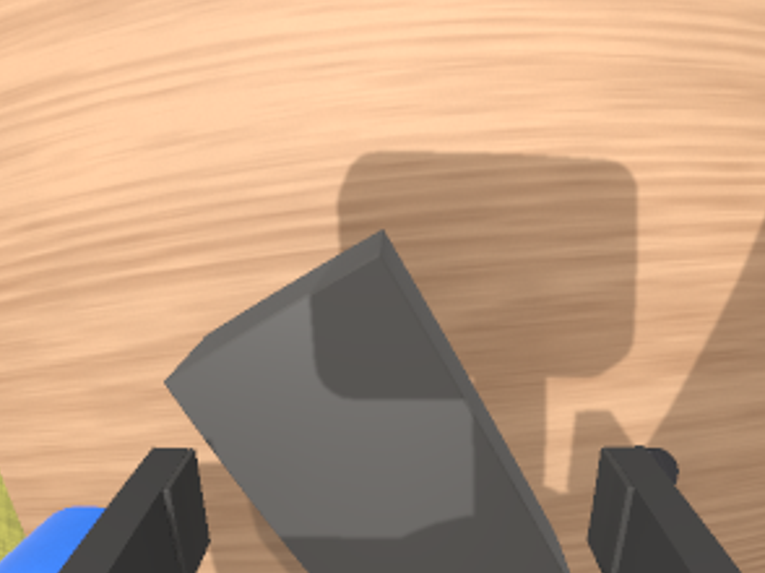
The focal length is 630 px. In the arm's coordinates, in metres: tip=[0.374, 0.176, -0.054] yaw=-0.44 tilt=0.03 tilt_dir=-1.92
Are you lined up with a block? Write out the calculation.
Block: at (378, 462)
Going straight down, the gripper lands at: (398, 477)
Offset right in the image ≈ -0.004 m
Offset up in the image ≈ 0.004 m
Image right, in the arm's axes = (cos(yaw), sin(yaw)) = (cos(-0.44), sin(-0.44)) = (0.905, -0.426)
Image up, in the arm's axes = (-sin(yaw), cos(yaw)) = (0.426, 0.905)
Move = offset right × image right + offset up × image up = -0.004 × (0.905, -0.426) + 0.004 × (0.426, 0.905) = (-0.002, 0.005) m
Target = tip + move = (0.374, 0.176) + (-0.002, 0.005) = (0.372, 0.181) m
Length of the move = √((-0.002)² + 0.005²) = 0.005 m
Lined up (within 0.02 m)? 0.005 < 0.02, so yes
